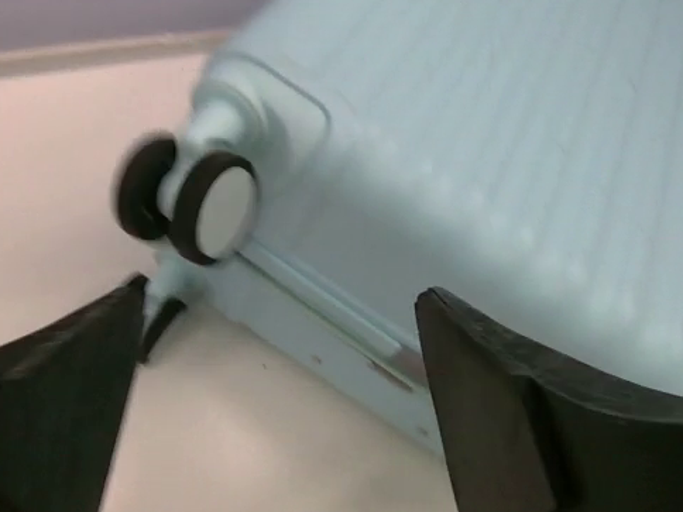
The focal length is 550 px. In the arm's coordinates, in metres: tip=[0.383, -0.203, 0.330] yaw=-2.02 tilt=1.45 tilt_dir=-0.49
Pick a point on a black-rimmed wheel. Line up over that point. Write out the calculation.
Black-rimmed wheel: pixel (137, 213)
Going straight down, the gripper lands at: (178, 461)
Gap right in the picture: about -0.046 m
Gap up in the picture: about 0.078 m
Picture right, in the arm's axes = (cos(yaw), sin(yaw)) = (cos(-2.02), sin(-2.02)) = (-0.434, -0.901)
Picture up, in the arm's axes = (-sin(yaw), cos(yaw)) = (0.901, -0.434)
Move = gap right * picture right + gap up * picture up = -0.046 * (-0.434, -0.901) + 0.078 * (0.901, -0.434) = (0.090, 0.008) m
Goal = tip + move = (0.383, -0.203) + (0.090, 0.008) = (0.473, -0.195) m
Distance to move = sqrt(0.090^2 + 0.008^2) = 0.090 m
Already lined up (within 0.02 m)? 0.090 >= 0.02, so no
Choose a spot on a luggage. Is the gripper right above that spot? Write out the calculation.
Luggage: pixel (483, 107)
Going straight down, the gripper lands at: (178, 461)
Gap right in the picture: about 0.133 m
Gap up in the picture: about 0.157 m
Picture right, in the arm's axes = (cos(yaw), sin(yaw)) = (cos(-2.02), sin(-2.02)) = (-0.434, -0.901)
Picture up, in the arm's axes = (-sin(yaw), cos(yaw)) = (0.901, -0.434)
Move = gap right * picture right + gap up * picture up = 0.133 * (-0.434, -0.901) + 0.157 * (0.901, -0.434) = (0.084, -0.188) m
Goal = tip + move = (0.383, -0.203) + (0.084, -0.188) = (0.467, -0.391) m
Distance to move = sqrt(0.084^2 + (-0.188)^2) = 0.206 m
Lined up (within 0.02 m)? 0.206 >= 0.02, so no
